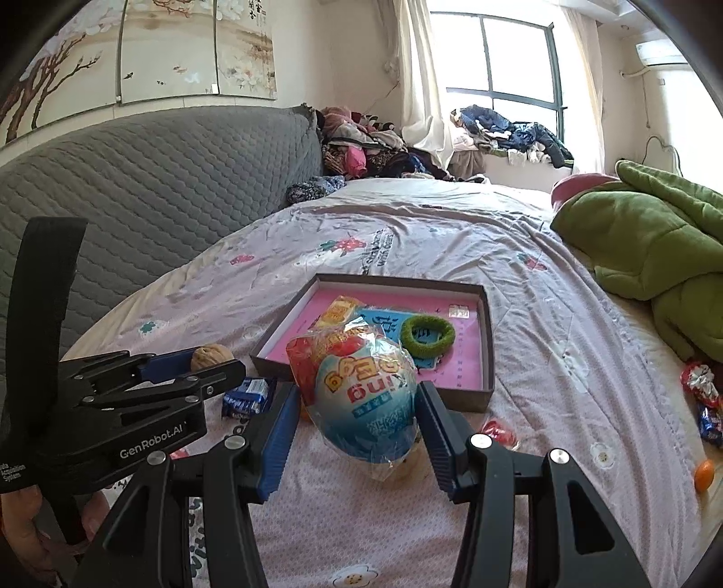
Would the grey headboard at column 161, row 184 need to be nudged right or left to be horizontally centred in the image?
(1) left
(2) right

(2)

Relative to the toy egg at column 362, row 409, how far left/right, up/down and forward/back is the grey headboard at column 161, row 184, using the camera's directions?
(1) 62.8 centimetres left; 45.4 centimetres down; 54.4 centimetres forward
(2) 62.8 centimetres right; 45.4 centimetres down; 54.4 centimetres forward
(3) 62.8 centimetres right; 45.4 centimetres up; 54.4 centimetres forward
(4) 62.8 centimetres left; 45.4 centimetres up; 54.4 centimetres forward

(4)

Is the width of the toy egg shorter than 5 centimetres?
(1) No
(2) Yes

(2)

